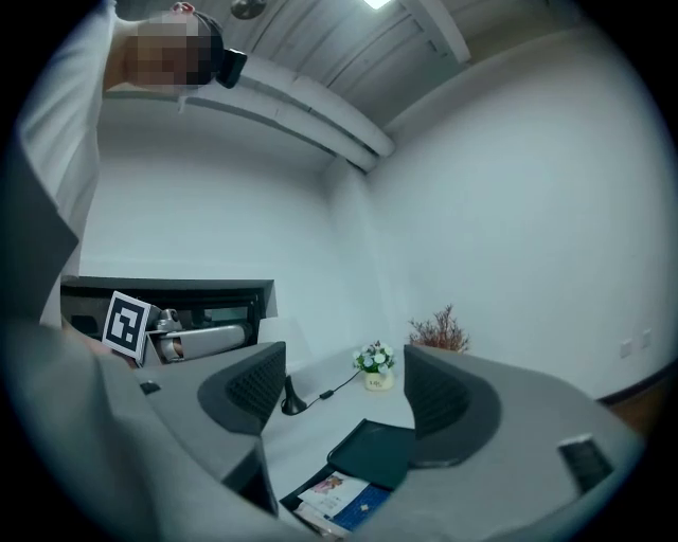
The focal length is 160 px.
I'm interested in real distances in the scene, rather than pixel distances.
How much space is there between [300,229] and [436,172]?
1125 millimetres

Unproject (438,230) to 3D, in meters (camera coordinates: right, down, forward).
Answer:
(0.663, -0.256, 0.974)

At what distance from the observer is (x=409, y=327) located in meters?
1.10

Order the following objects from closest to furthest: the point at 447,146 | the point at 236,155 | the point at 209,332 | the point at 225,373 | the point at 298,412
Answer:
1. the point at 225,373
2. the point at 209,332
3. the point at 298,412
4. the point at 447,146
5. the point at 236,155

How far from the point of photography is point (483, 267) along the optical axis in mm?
765

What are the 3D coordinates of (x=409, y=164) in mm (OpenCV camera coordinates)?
(552, -831, 1093)

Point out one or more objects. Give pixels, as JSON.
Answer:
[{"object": "tray", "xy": [376, 450]}]

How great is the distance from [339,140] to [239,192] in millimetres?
867

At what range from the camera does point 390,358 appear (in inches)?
21.05

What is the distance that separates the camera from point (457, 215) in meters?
0.87

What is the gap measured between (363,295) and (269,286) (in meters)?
0.68

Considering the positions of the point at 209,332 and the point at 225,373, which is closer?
the point at 225,373

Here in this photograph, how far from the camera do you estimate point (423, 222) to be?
1053 millimetres

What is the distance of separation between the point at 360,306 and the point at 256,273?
2.523ft

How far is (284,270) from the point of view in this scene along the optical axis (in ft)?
3.45

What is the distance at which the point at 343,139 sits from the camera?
1.08 meters

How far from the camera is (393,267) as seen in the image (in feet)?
4.03

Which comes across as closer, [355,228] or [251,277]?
[251,277]
